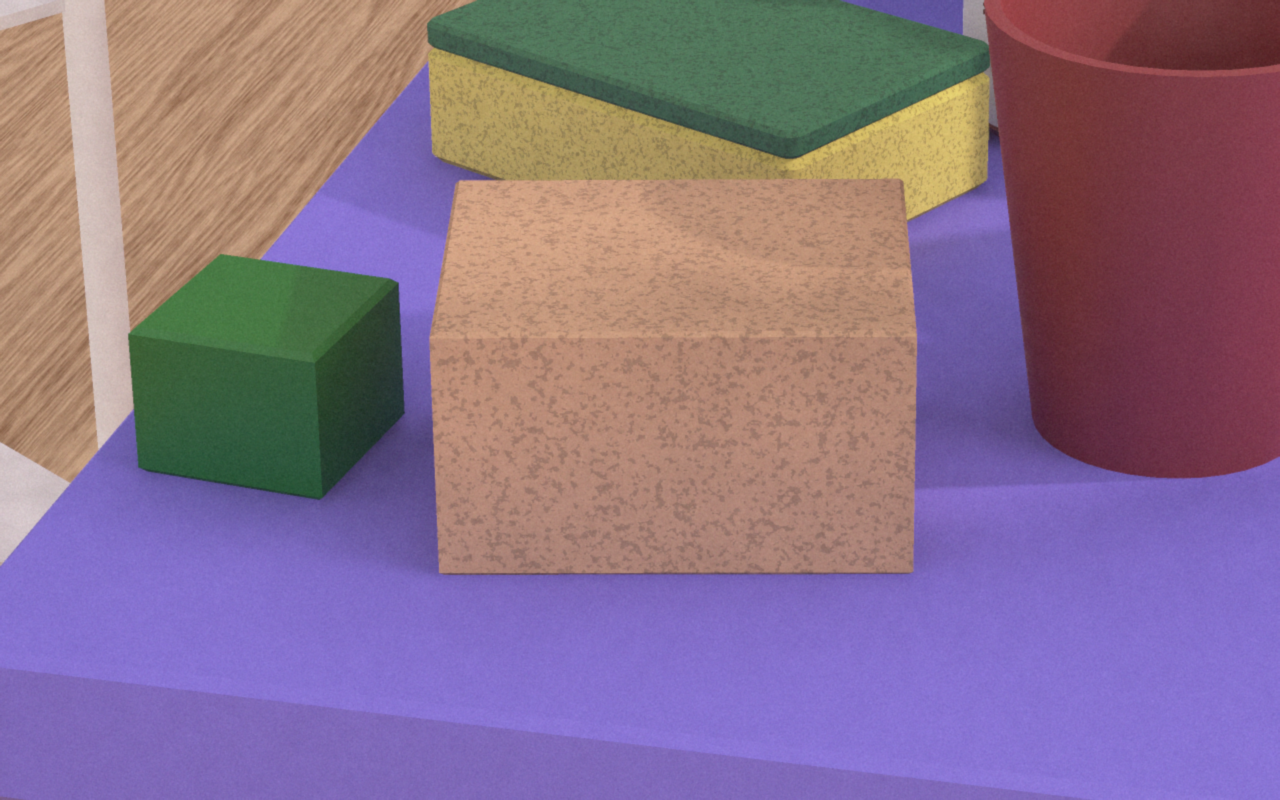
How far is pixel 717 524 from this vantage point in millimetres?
704

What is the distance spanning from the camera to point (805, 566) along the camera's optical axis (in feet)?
2.319

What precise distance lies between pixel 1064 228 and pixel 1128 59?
0.055m

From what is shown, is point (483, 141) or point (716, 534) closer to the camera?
point (716, 534)

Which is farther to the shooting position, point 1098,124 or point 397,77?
point 397,77

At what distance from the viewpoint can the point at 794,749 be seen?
2.151ft

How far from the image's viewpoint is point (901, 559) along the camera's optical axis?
2.316 feet

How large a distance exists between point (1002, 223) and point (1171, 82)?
0.154m

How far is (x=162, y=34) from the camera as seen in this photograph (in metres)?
2.657

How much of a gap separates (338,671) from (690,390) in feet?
0.253

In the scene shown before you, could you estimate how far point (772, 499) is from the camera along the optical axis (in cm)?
70.1

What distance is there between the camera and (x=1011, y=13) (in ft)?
2.425

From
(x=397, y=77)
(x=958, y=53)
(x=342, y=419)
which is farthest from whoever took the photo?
(x=397, y=77)

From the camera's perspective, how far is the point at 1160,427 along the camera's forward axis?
2.407ft

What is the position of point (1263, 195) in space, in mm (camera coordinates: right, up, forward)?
(110, 36, 709)

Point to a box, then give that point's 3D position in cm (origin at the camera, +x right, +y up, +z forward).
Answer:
[675,378], at (0.6, 0.4, 69.2)

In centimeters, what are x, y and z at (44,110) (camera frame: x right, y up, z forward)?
(-37.5, 18.2, 253.8)

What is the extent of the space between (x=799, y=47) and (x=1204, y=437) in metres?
0.157
